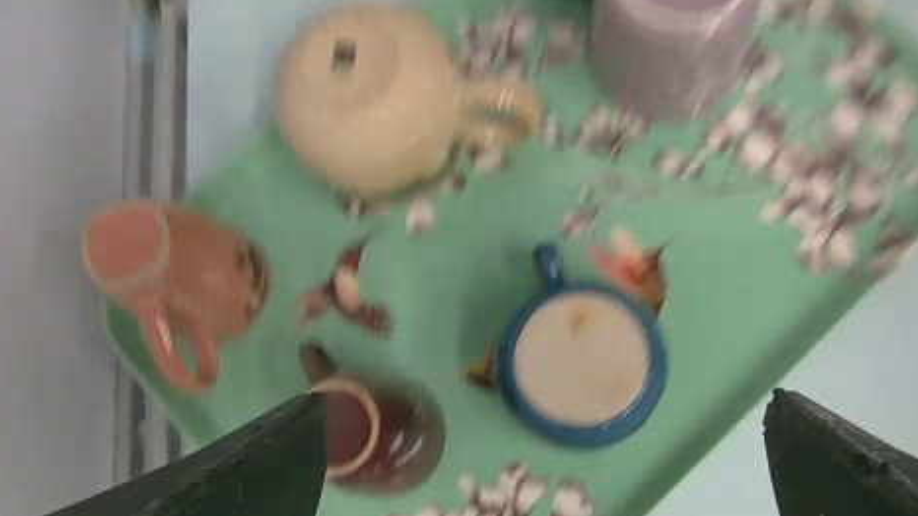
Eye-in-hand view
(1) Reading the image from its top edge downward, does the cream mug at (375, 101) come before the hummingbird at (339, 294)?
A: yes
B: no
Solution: A
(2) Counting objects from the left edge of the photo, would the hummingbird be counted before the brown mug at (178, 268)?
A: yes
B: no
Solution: B
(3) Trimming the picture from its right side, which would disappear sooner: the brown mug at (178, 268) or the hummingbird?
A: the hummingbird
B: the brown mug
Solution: A
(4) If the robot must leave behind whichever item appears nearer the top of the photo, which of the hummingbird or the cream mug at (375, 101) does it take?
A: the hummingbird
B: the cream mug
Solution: A
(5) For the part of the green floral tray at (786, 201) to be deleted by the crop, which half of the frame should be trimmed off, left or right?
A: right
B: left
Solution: A
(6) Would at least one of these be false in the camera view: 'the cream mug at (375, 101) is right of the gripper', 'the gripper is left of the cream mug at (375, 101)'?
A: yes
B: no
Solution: A
